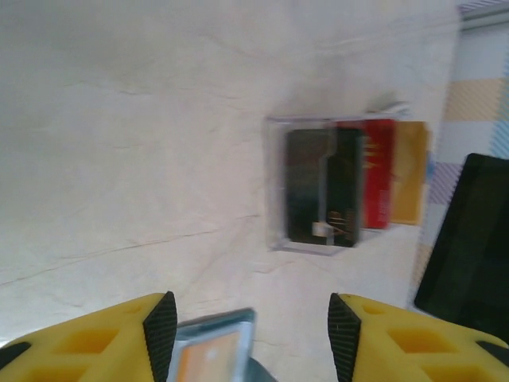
Q1. Give me the range from the camera to the red credit card at <378, 146>. Answer in m.
A1. 0.246

Q2. What side-to-side motion aligns the claw with the red credit card at <378, 146> (m)?
A2. 0.102 right

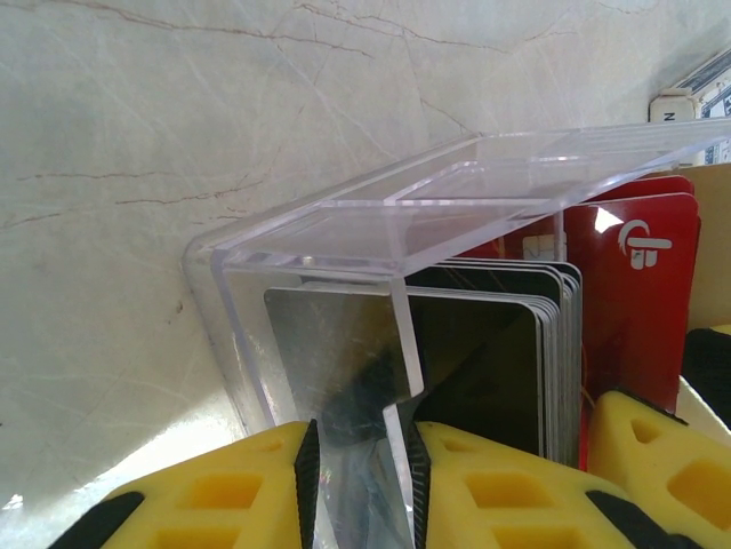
Q3. Give me the range from the camera to the red credit card at <631, 245>. Answer in m.
A3. 0.087

Q4. What side-to-side motion aligns the claw with the red credit card at <631, 245> (m)?
A4. 0.053 right

